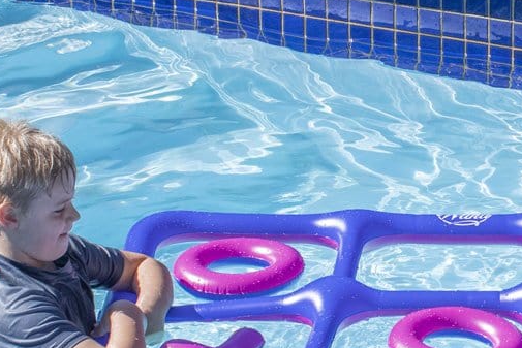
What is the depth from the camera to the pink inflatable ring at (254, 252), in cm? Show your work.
Edges: (172, 267), (304, 267)
Real span parallel to the image plane ≈ 35.3 cm
Span in pixels = 304 - 172 = 132 px
Focal length ≈ 1630 px
Distance = focal length * real span / span in pixels = 1630 * 35.3 / 132 = 435.9 cm
